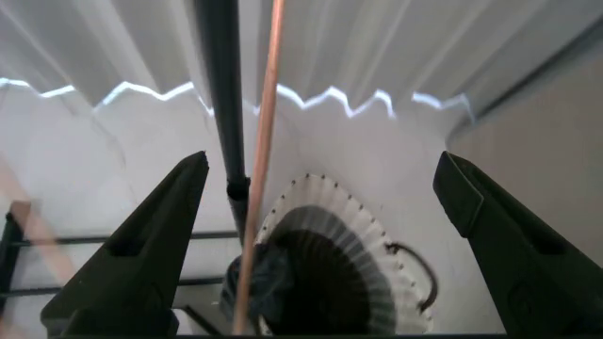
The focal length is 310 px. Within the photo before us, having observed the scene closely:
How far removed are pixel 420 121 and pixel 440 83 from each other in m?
0.175

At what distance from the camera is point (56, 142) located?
105.3cm

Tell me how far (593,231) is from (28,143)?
1766mm

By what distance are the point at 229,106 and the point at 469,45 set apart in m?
1.128

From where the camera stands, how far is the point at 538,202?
36.96 inches

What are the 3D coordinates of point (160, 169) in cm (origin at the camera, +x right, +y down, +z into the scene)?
(-49.1, -0.2, 107.7)

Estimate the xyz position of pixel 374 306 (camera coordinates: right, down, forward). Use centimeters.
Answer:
(20.7, 37.0, 81.9)

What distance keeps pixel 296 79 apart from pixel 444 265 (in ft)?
2.864

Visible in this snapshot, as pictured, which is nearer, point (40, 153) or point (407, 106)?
point (40, 153)

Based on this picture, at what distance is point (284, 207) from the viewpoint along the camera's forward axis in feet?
2.240

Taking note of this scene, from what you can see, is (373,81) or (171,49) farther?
(373,81)

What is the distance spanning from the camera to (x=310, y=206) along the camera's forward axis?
80.7 centimetres

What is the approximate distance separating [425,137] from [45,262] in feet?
4.713

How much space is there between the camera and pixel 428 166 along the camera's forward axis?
123.4 cm

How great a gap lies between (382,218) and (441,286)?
1.006ft

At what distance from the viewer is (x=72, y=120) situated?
3.571 feet

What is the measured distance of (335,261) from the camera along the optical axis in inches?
37.39

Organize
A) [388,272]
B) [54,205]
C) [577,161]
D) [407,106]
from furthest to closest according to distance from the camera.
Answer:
[407,106], [54,205], [577,161], [388,272]

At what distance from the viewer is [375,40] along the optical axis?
37.72 inches

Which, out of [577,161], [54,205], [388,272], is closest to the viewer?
[388,272]

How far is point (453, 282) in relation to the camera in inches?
42.25

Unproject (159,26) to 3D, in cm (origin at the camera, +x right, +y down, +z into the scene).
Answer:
(-40.8, -42.4, 88.4)
